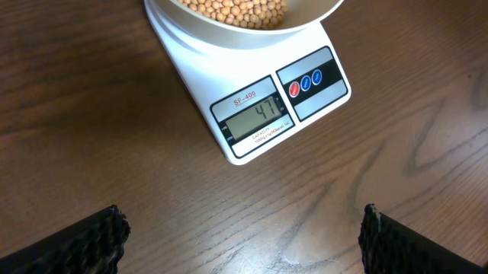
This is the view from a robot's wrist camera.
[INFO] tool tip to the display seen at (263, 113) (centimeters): 15
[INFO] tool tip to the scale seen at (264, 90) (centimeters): 16
